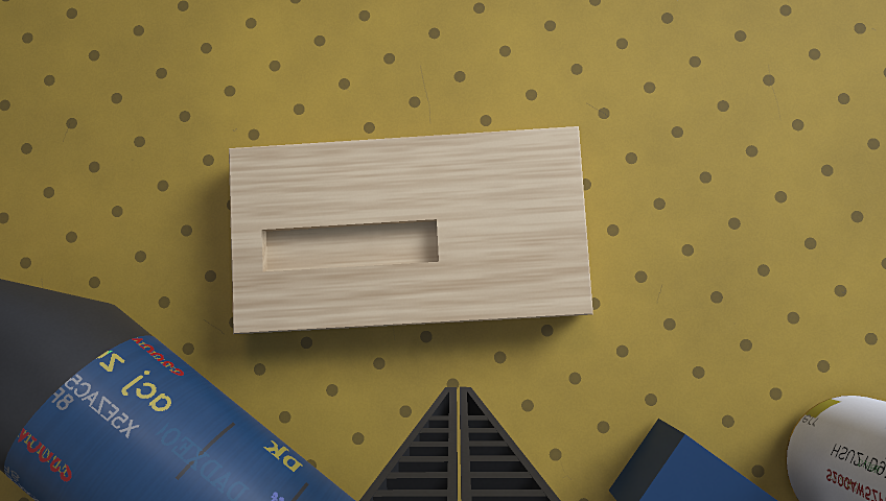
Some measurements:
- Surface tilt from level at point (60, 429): 9°
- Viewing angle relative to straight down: 5°
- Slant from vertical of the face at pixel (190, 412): 30°
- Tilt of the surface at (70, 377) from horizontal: 31°
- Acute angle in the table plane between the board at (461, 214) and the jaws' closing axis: 3°
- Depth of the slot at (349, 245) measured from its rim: 5 millimeters
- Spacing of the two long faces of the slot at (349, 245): 17 millimeters
